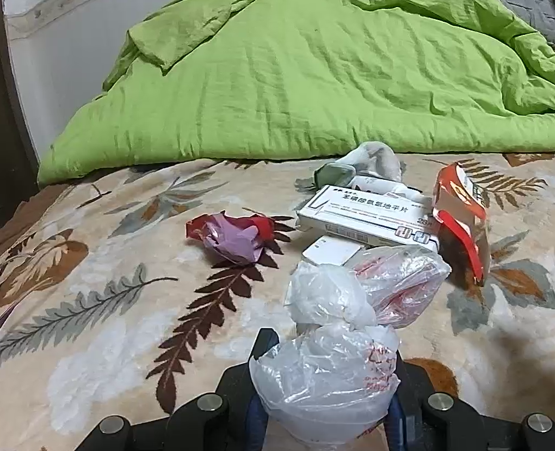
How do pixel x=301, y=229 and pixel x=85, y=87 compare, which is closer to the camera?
Pixel x=301, y=229, I think.
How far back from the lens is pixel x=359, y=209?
Looks like 26.1 centimetres.
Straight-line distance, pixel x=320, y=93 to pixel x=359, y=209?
That's roughly 31.2 centimetres.
